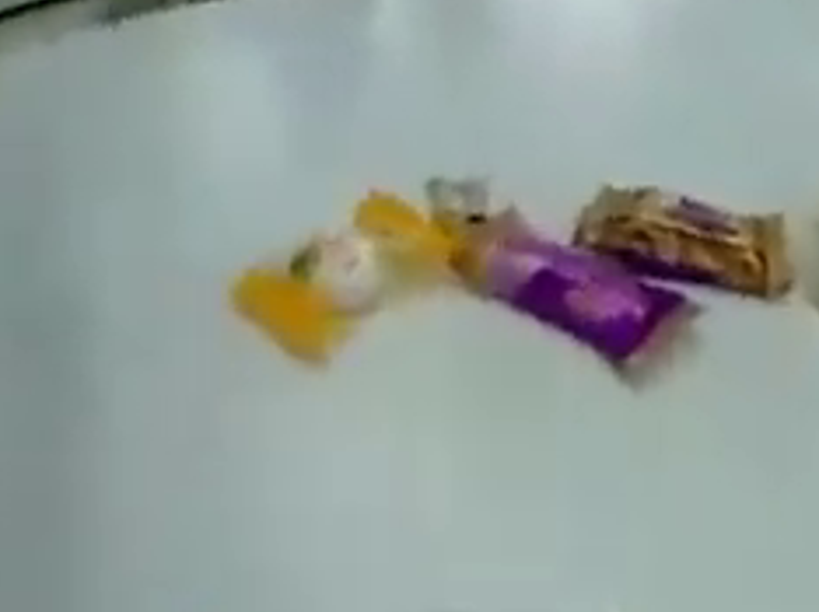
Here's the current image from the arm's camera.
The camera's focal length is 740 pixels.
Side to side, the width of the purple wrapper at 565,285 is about 3 cm.
